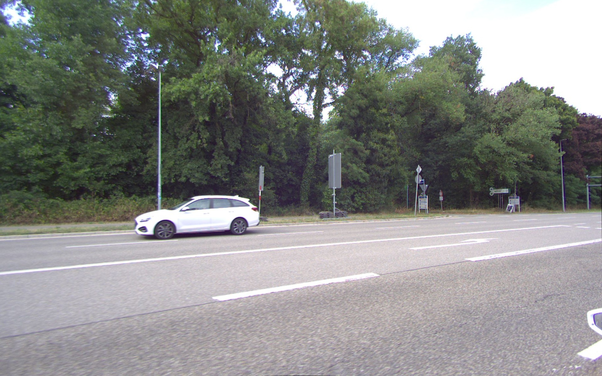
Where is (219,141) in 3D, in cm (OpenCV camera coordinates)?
(-524, -294, 1940)

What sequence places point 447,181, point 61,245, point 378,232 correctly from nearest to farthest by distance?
point 61,245 < point 378,232 < point 447,181

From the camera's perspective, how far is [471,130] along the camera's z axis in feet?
112

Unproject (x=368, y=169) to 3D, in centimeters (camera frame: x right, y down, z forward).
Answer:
(548, -169, 2582)

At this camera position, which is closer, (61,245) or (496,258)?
(496,258)

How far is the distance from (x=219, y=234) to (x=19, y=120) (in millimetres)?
14415

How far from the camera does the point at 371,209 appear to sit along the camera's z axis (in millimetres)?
26689

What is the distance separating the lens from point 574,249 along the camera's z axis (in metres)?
8.60

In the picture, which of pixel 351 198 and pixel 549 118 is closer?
pixel 351 198

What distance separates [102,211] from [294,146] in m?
15.6

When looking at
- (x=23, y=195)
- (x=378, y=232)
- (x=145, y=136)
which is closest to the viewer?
(x=378, y=232)

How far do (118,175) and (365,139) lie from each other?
1853 centimetres

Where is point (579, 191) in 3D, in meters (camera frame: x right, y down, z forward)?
(40.37, 0.16, 45.08)

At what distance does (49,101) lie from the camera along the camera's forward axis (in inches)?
761

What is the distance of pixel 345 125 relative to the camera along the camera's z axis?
2659cm

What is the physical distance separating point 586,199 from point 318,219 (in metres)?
49.2

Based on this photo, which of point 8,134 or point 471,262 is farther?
point 8,134

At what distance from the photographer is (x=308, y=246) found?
28.8 ft

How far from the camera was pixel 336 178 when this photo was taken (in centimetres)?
1855

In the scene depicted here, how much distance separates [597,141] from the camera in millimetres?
45344

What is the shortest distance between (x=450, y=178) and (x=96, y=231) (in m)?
41.0

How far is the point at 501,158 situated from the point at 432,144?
8.52 meters

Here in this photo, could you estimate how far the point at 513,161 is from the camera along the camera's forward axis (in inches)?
1274
